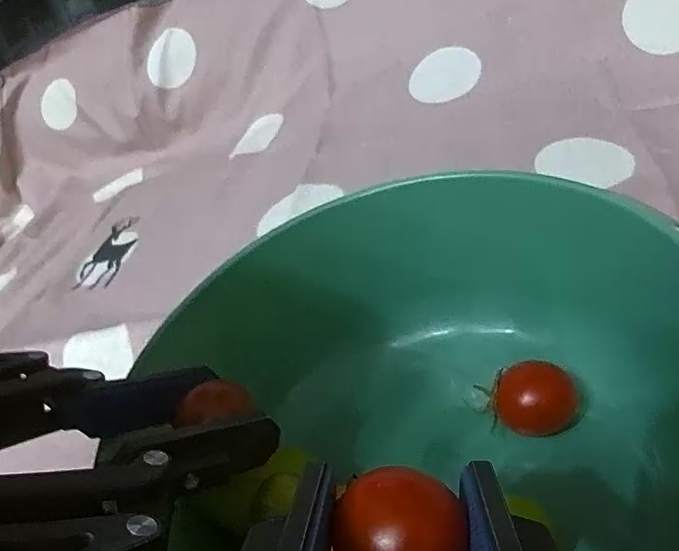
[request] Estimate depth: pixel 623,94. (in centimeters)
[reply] Looks like 36.8 cm.
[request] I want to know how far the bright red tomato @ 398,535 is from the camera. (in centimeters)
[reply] The bright red tomato @ 398,535 sits about 9.3 cm away.
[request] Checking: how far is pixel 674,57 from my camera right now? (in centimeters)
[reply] 35.1 cm.
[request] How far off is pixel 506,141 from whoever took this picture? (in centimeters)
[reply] Around 37.1 cm.
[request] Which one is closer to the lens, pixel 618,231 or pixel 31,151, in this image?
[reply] Pixel 618,231 is closer.
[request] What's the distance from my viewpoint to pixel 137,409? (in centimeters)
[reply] Around 16.6 cm.
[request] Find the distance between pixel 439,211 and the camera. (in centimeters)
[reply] Looks like 21.7 cm.
